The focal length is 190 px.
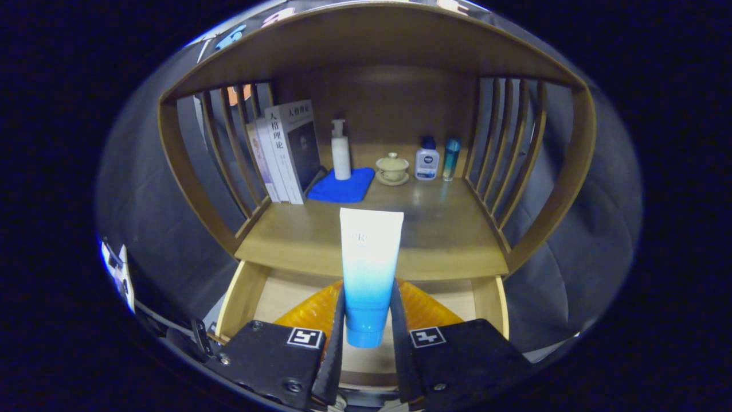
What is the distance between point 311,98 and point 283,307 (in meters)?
0.575

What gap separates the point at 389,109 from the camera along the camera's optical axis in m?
0.394

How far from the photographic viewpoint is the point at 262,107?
13.71 inches

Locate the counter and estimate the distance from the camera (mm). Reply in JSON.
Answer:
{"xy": [441, 240], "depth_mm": 310}

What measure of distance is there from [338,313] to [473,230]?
325 millimetres

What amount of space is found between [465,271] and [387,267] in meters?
0.212

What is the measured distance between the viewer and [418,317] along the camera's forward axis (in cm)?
8.0

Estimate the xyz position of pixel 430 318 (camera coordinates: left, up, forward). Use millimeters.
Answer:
(-34, -69, 76)

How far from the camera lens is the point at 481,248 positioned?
280 mm

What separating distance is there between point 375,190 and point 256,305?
1.425 ft

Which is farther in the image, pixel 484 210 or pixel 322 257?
pixel 484 210

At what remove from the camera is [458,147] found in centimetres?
40.9

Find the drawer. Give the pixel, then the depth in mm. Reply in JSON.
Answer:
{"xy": [286, 294], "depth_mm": 340}

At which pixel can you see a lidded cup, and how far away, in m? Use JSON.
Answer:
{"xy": [392, 167], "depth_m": 0.426}

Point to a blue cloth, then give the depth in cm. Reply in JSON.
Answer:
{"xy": [343, 187], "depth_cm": 44.4}

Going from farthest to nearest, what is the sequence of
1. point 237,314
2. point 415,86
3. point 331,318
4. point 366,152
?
point 366,152 > point 415,86 > point 237,314 > point 331,318

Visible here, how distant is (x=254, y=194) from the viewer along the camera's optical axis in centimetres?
37.2

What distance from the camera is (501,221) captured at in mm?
287

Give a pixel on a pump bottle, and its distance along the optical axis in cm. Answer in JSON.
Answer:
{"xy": [341, 151], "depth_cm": 44.5}

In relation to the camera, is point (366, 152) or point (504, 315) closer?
point (504, 315)

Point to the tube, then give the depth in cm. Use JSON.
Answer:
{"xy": [369, 269], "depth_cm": 11.6}

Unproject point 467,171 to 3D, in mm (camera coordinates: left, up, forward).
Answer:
(-285, 112, 456)

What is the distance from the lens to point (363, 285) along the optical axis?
116 mm
